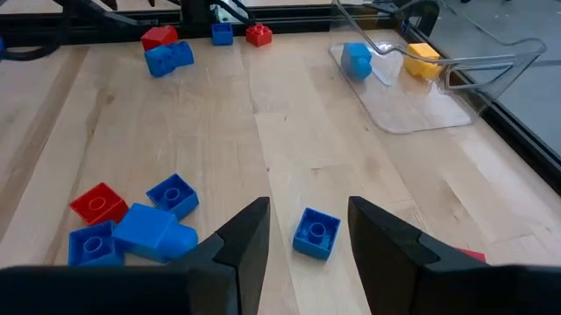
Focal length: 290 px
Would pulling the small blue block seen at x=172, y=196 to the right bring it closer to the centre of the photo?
yes
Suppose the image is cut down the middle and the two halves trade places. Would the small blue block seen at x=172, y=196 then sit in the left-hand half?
no
